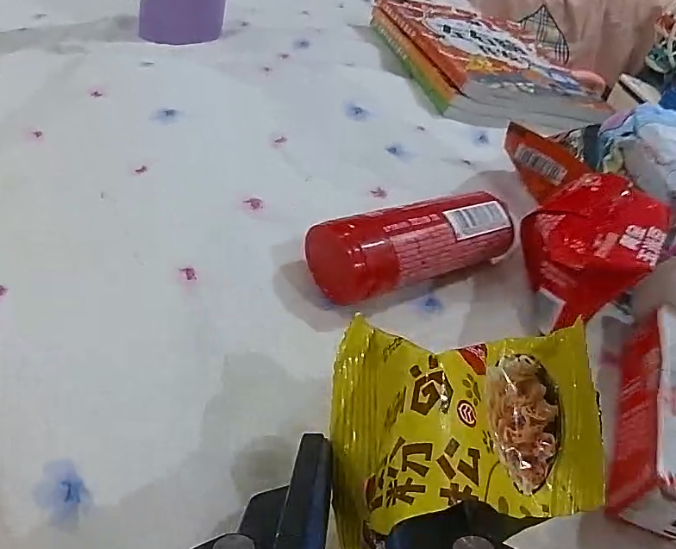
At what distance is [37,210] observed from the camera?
7.68 inches

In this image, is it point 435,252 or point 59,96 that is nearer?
point 435,252

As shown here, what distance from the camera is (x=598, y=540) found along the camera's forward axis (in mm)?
145

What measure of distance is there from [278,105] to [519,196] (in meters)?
0.143

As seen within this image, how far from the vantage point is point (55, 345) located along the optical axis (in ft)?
0.510

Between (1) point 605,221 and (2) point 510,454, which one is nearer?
(2) point 510,454

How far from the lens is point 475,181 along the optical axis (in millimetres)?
280

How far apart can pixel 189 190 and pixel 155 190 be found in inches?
0.58

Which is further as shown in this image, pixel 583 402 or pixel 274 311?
pixel 274 311

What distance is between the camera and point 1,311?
159 millimetres

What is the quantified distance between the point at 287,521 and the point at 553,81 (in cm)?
39.3

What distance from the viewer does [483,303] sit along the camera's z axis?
8.38 inches

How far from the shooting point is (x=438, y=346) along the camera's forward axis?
19.2 cm

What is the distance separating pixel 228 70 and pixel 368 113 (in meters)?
0.092

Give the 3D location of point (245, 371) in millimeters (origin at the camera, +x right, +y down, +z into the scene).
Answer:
(-30, 31, 165)

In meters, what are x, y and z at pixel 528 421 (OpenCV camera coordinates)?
(0.041, 0.031, 0.106)

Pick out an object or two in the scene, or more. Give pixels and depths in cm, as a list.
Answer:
- yellow snack wrapper (461, 429): 10.2 cm
- flowered tablecloth (30, 230): 18.7 cm
- red wrapper (599, 247): 18.9 cm

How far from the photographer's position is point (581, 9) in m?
1.274
